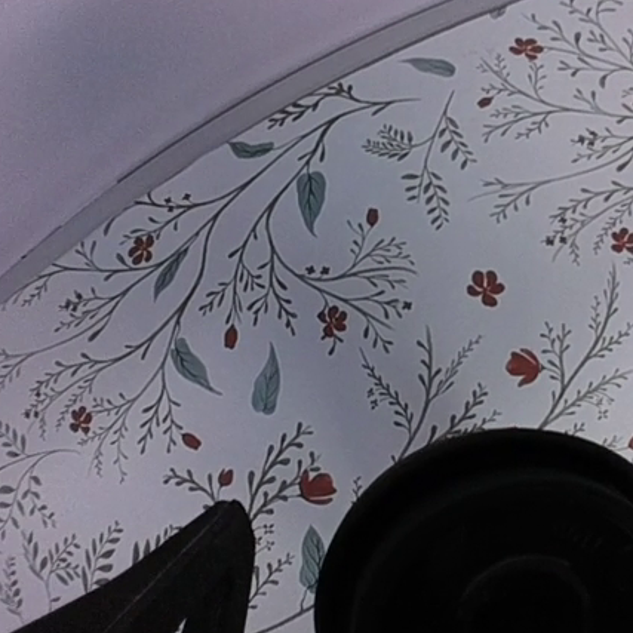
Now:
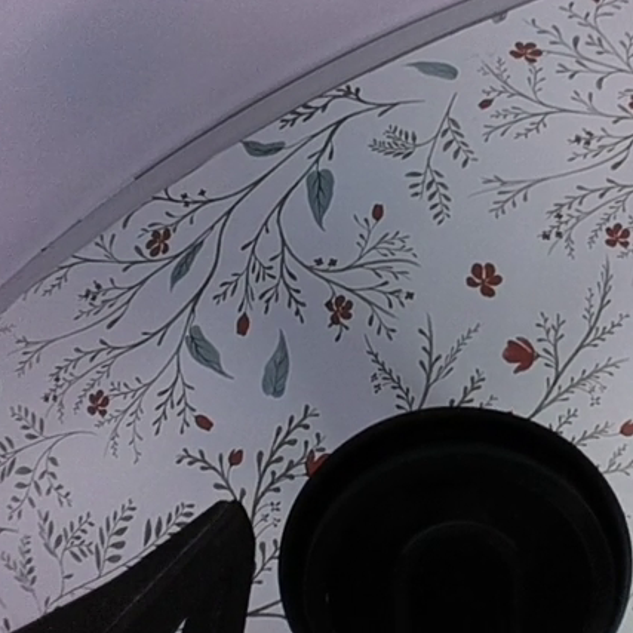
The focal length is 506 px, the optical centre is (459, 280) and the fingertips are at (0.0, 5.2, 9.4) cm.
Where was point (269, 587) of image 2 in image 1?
[263, 612]
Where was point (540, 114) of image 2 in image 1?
[542, 114]
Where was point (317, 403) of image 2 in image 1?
[311, 421]
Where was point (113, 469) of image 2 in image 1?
[98, 489]
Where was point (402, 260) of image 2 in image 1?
[399, 267]
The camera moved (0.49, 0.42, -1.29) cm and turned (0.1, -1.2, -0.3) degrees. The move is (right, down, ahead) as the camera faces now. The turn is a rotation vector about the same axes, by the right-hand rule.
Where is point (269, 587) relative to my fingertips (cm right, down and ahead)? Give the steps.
Same point in image 1: (263, 612)
Lens distortion: too large to triangulate
Depth by eye: about 19.6 cm
Right of the camera: about -8.9 cm
Down from the camera: about 14.4 cm
From the fingertips = (right, down, depth) - fingertips = (-8.9, 14.4, 19.6) - (0.0, 5.2, 9.4) = (-8.9, 9.2, 10.2) cm
Would the fingertips close on that exact spot? no
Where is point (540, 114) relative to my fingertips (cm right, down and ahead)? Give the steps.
Same point in image 1: (542, 114)
Lens distortion: small
With the camera's turn undone = (542, 114) rotated by (-0.1, 1.2, 0.3) degrees = (554, 115)
Parallax in x = 554 - 540 = 14 px
Pixels from centre = 554 - 459 = 95 px
Depth = (focal length * move right - pixels from centre * move ahead) / parallax = (506 * 0.49 - 95 * (-1.29)) / 14 = (247.94 - (-122.55)) / 14 = 370.49 / 14 = 26.5 cm
Right of the camera: about 4.4 cm
Down from the camera: about -9.1 cm
From the fingertips = (right, down, depth) - fingertips = (4.4, -9.1, 26.5) - (0.0, 5.2, 9.4) = (4.4, -14.3, 17.1) cm
Would the fingertips close on that exact spot? no
